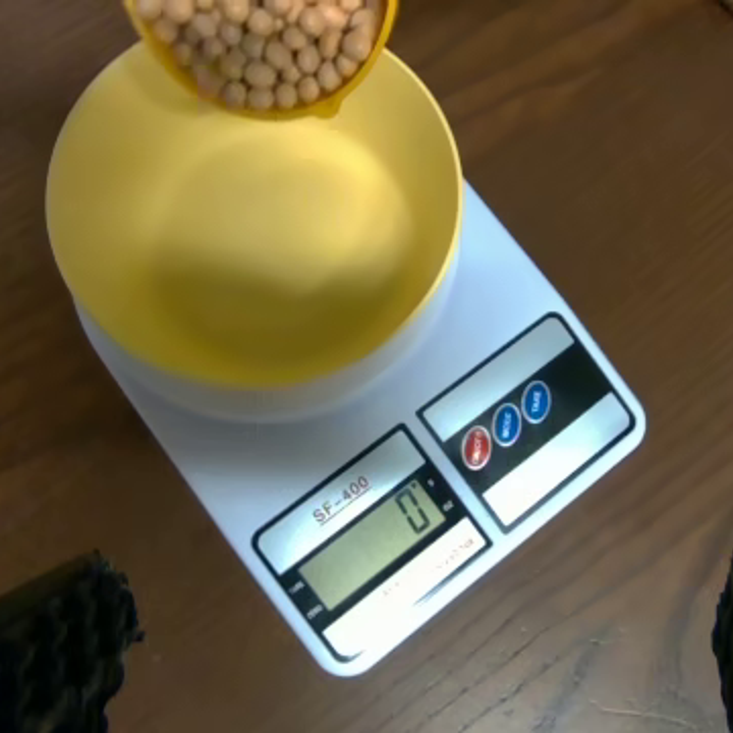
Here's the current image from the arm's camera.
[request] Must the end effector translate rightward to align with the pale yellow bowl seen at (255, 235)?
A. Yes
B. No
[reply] B
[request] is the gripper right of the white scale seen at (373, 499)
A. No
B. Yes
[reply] B
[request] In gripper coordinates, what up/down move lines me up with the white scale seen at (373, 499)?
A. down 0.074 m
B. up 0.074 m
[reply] A
